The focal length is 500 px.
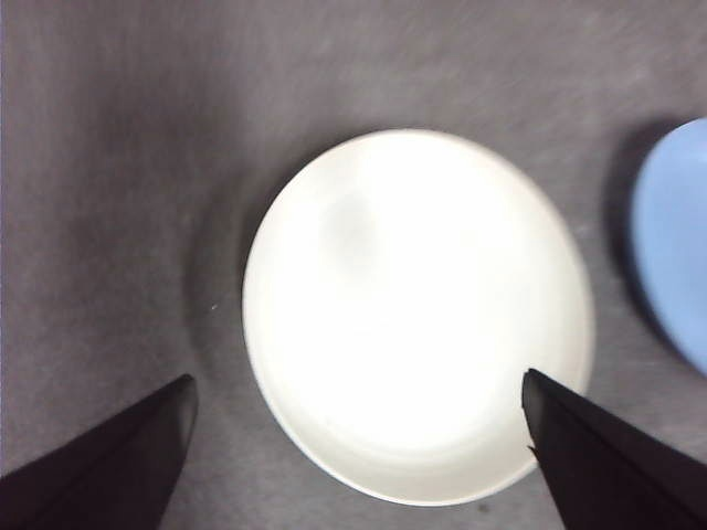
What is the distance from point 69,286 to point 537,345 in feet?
0.86

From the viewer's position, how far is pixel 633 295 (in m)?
0.35

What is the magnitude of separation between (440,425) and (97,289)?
0.20 m

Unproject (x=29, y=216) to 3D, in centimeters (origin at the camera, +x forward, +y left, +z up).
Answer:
(24.8, 16.4, 2.4)

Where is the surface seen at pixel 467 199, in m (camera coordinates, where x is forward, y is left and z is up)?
(0.315, -0.067, 0.042)

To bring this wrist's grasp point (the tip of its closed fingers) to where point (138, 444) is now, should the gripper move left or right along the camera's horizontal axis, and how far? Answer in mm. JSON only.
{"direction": "left", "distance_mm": 43}

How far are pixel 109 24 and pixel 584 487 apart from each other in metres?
0.31

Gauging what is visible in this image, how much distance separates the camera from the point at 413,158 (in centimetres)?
29.9

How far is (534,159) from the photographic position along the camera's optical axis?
13.57 inches

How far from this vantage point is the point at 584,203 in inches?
13.79

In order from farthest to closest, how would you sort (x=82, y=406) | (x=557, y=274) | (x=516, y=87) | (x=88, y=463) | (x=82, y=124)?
(x=516, y=87)
(x=557, y=274)
(x=82, y=124)
(x=82, y=406)
(x=88, y=463)

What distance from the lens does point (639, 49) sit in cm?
39.5

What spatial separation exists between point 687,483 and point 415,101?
0.946 feet

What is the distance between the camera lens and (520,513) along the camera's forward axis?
0.30 metres

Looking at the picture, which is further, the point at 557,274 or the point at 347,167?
the point at 557,274

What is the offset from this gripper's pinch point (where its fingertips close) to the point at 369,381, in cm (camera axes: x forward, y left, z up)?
(15.9, -0.3, -3.6)

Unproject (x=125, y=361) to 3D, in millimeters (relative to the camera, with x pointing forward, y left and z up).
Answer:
(250, 117, -48)

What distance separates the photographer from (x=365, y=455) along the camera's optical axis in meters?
0.27

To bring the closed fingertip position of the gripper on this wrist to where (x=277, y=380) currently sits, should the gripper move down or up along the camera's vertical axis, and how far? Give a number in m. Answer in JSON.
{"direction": "down", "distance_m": 0.028}

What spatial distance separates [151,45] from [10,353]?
17.7 cm

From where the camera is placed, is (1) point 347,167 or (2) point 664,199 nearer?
(1) point 347,167

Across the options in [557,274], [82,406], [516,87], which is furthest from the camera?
[516,87]

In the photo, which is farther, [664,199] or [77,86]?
[664,199]

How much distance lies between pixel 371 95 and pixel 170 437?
10.20 inches

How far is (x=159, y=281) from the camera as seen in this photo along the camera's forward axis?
26.1 cm

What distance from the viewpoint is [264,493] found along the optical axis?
25.9cm

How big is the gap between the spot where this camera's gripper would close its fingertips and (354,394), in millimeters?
161
